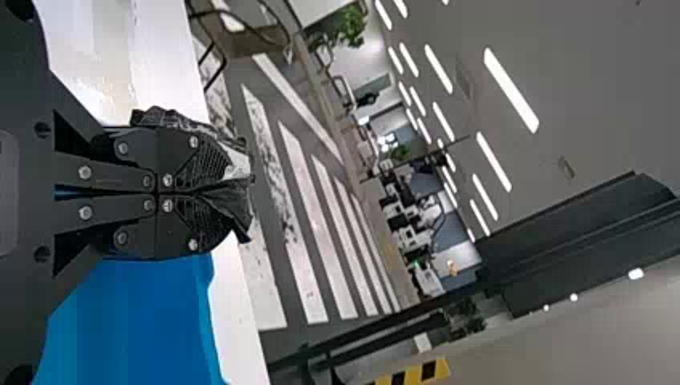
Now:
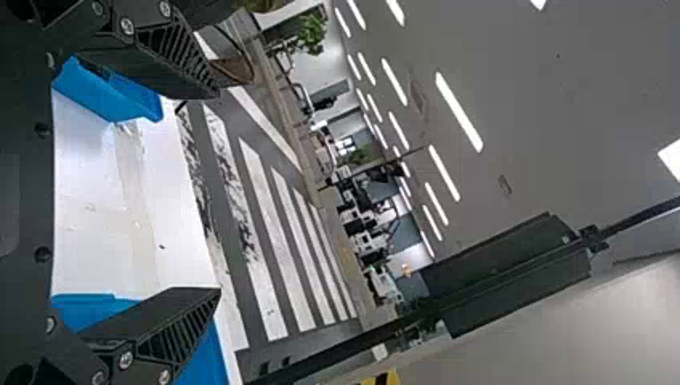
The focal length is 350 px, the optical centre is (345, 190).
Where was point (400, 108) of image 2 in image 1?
[444, 97]
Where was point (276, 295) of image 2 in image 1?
[316, 279]
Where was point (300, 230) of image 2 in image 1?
[342, 218]
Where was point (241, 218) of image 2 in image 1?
[280, 200]
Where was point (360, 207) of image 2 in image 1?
[403, 202]
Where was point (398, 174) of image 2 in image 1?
[443, 163]
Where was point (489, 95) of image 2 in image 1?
[547, 66]
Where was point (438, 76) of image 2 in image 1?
[487, 53]
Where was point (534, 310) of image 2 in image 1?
[611, 296]
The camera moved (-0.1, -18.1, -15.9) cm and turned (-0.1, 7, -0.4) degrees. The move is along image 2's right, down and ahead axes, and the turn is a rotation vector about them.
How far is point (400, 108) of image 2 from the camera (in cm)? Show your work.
Same point in image 1: (444, 97)
Lens distortion: small
With the camera's turn undone = (444, 97) rotated by (0.1, -7, 0.4) degrees = (400, 99)
Parallax in y = 99 - 108 = -9 px, too small to triangulate
Depth by eye ~ 738.0 cm
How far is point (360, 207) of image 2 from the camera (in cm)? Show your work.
Same point in image 1: (403, 202)
Lens distortion: small
With the camera's turn undone = (403, 202) rotated by (0.1, -7, 0.4) degrees = (360, 201)
Parallax in y = 201 - 207 = -6 px, too small to triangulate
Depth by eye ~ 905.6 cm
